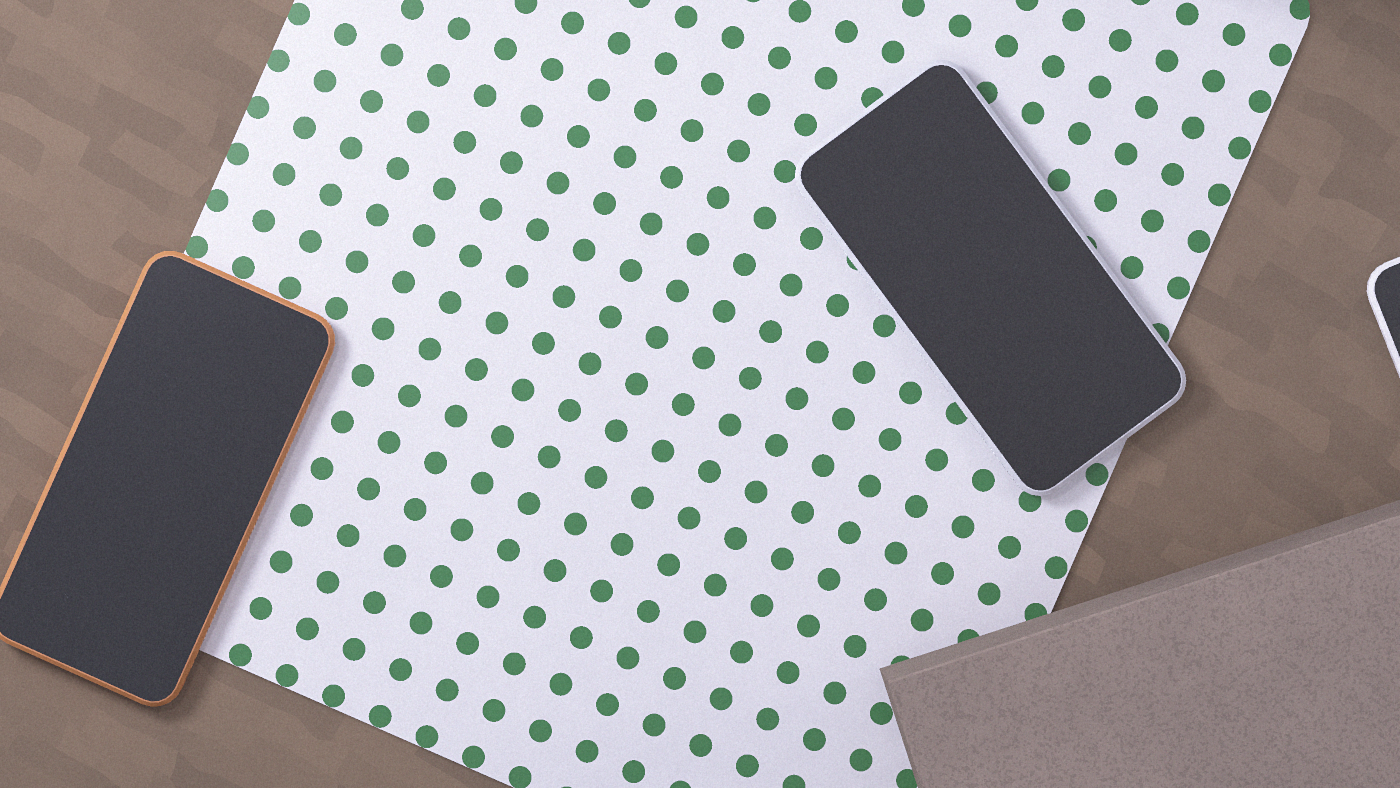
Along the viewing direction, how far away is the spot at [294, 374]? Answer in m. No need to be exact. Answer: 2.0 m.
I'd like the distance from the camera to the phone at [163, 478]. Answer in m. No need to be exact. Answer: 2.0 m.
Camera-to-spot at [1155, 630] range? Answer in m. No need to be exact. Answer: 1.9 m.
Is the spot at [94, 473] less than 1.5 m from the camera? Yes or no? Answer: No.
